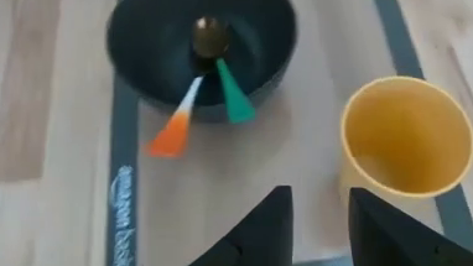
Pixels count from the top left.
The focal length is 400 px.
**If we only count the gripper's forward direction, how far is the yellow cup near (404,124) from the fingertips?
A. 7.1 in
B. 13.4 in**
A

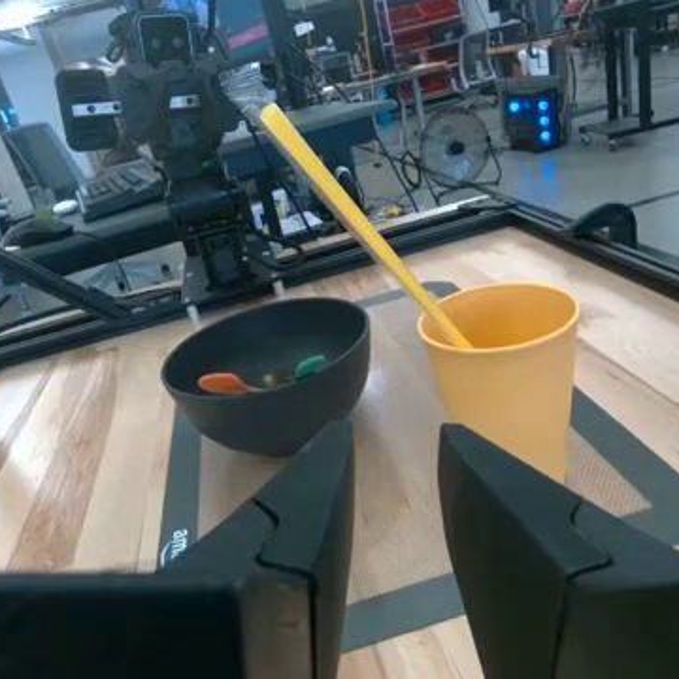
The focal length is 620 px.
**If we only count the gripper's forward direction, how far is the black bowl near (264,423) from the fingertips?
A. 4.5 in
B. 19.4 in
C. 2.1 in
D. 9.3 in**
D

